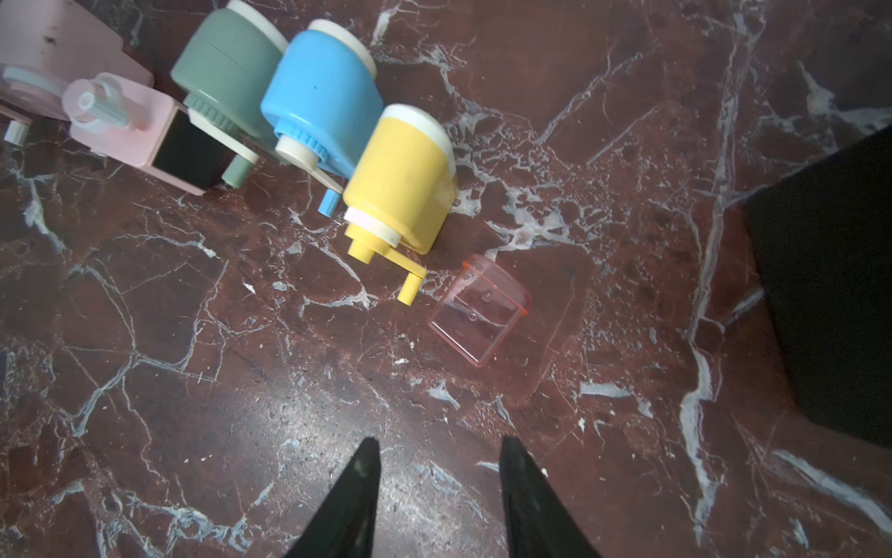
How far do I need to slide sideways to line up with the marble located at <209, 353>? Roughly is fine.
Left by 8 inches

